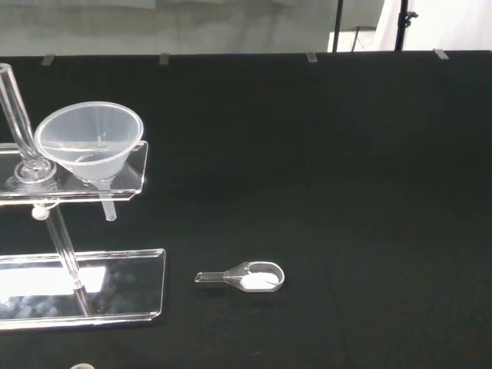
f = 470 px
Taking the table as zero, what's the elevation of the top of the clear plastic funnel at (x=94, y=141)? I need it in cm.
Its top is 22.1 cm up.

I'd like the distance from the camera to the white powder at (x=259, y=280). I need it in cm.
Roughly 56.3 cm.

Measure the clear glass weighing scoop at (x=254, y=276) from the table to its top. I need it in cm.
It stands 1.5 cm high.

